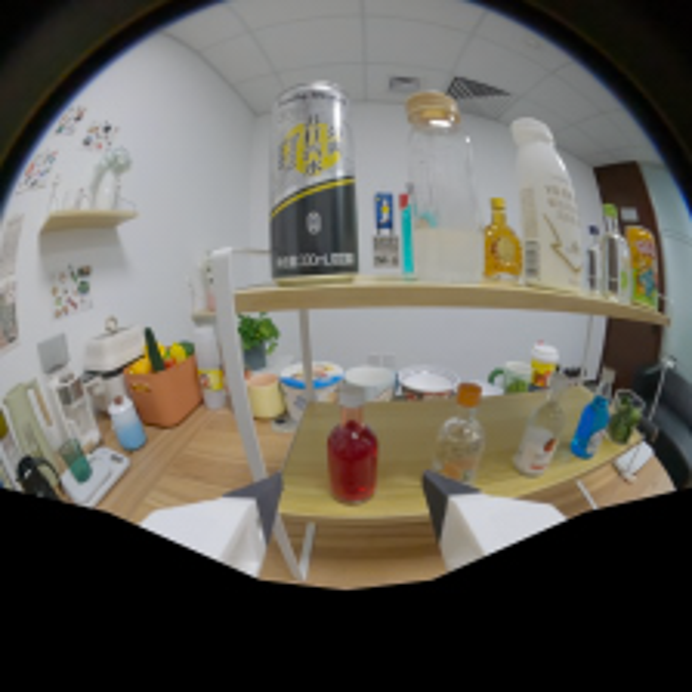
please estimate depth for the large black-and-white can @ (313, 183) 0.128 meters
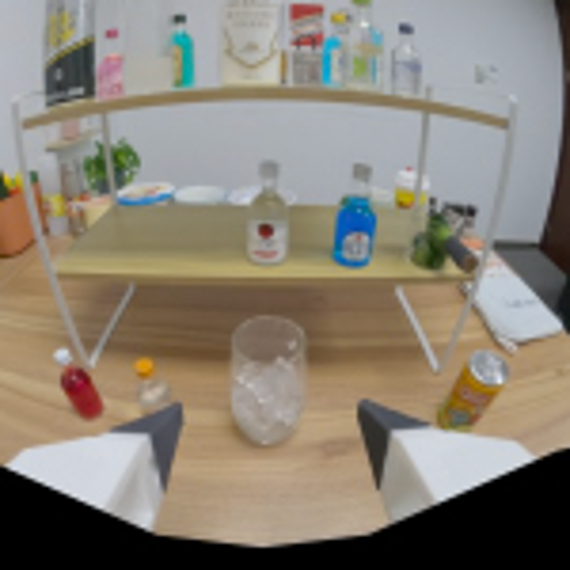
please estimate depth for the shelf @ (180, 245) 0.363 meters
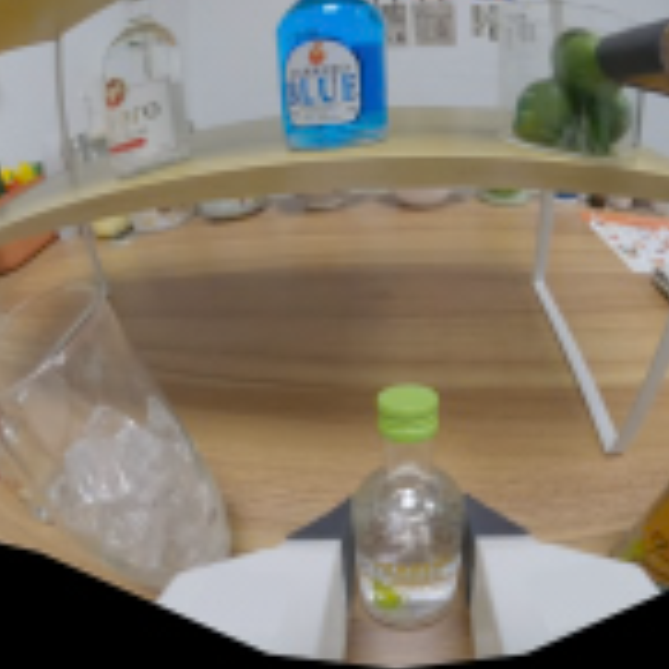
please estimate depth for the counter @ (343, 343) 0.303 meters
